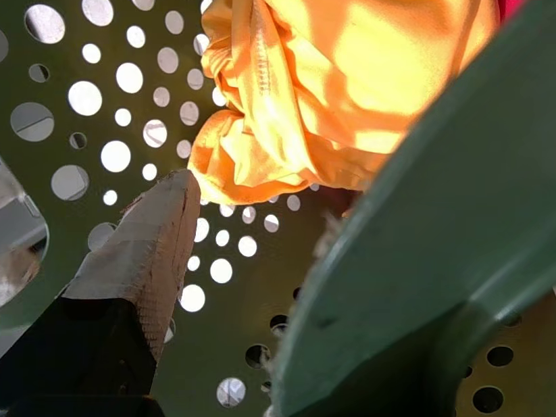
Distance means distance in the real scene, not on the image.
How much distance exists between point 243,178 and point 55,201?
4.31 inches

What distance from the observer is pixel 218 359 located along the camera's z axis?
317 millimetres

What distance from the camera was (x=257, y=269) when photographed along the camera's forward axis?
35.7 cm

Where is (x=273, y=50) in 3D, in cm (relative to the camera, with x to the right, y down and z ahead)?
(-0.2, -8.7, 23.9)

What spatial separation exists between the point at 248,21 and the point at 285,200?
0.545 feet

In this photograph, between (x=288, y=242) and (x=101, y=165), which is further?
(x=288, y=242)

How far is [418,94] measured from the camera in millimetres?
197

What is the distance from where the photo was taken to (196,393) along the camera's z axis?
0.30 m

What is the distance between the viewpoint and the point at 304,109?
0.816ft

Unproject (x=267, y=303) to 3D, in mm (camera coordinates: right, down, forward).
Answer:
(-7, 74, 347)

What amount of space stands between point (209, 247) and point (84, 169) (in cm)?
10.5

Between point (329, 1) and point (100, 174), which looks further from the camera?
point (100, 174)

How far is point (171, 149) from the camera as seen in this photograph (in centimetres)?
30.3

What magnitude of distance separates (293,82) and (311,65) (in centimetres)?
1.7

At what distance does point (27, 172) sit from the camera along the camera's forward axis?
0.25 meters

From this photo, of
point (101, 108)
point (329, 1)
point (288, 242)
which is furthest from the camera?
point (288, 242)

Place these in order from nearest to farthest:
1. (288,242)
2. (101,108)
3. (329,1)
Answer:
(329,1), (101,108), (288,242)

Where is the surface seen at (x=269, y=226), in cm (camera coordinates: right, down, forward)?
(-0.6, 1.5, 37.1)

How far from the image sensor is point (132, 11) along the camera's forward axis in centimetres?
26.8

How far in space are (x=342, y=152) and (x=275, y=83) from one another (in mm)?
62

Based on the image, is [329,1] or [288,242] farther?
[288,242]

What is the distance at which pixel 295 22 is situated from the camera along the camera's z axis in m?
0.21

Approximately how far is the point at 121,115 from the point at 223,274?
13.7 cm
